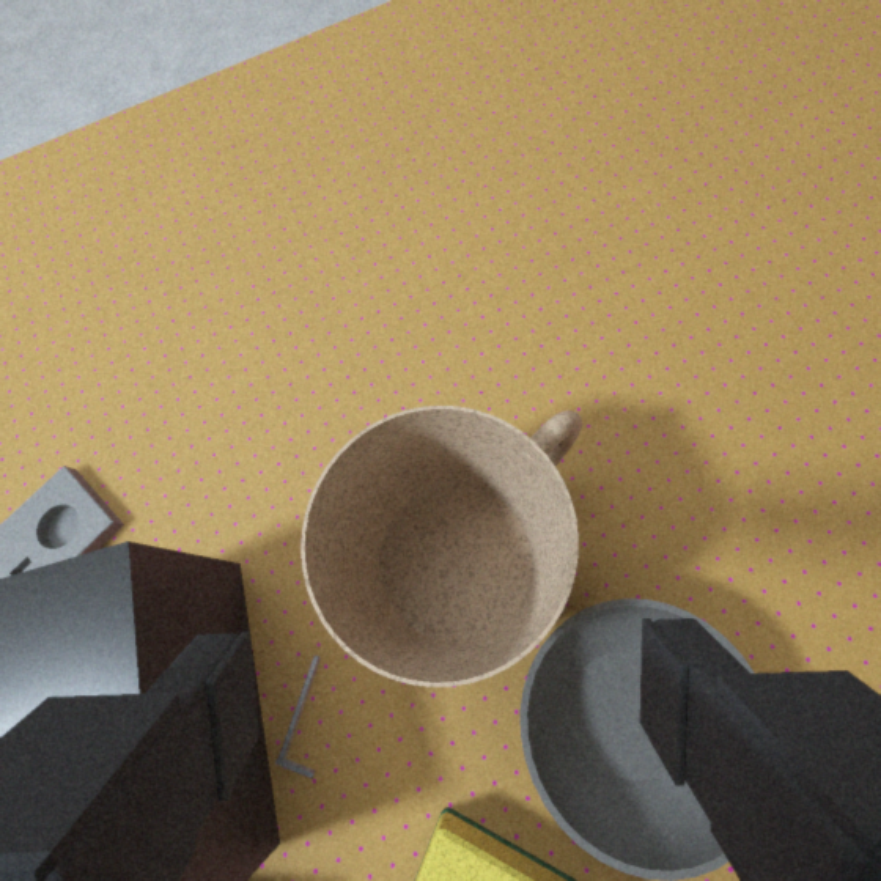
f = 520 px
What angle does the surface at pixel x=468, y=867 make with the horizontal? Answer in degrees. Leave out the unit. 0
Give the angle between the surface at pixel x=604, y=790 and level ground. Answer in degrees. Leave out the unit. 40
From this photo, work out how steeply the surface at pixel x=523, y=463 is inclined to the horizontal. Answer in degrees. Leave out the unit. 87
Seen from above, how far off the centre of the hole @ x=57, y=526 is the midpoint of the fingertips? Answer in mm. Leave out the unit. 240
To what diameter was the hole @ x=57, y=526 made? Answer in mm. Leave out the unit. 25
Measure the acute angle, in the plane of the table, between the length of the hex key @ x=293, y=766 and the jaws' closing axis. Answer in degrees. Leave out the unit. 71
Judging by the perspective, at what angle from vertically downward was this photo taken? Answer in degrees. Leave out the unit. 19
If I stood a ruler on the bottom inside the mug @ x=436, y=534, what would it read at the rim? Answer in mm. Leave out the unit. 93
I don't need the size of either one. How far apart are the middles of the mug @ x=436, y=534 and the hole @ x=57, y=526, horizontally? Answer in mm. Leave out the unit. 224
